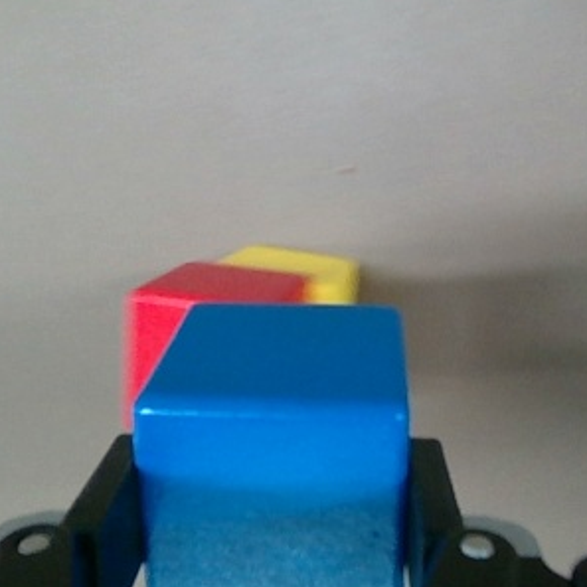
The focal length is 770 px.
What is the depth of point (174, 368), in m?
0.152
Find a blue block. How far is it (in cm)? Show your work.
Pixel: (271, 487)
Edge pixels: (135, 466), (408, 466)
Apparent size = 408 - 135 = 273 px
True size: about 5.0 cm
Depth = focal length * true size / apparent size = 770 * 5.0 / 273 = 14.1 cm
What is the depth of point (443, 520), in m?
0.123
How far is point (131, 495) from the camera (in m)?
0.139
